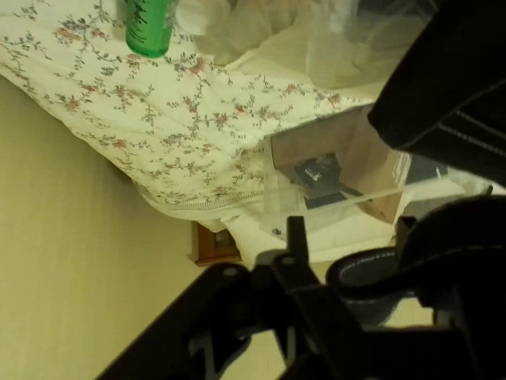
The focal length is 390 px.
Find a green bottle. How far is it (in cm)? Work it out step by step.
Location: (149, 26)
Edges: (126, 29), (172, 29)
Size in pixels = 172 − 126 = 46 px
Real size ≈ 7.0 cm
Depth = focal length × real size / size in pixels = 390 × 7.0 / 46 = 59.3 cm
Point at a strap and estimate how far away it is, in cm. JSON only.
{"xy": [470, 254], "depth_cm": 12.4}
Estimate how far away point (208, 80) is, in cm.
80.0
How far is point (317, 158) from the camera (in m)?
0.977
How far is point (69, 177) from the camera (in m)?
1.097
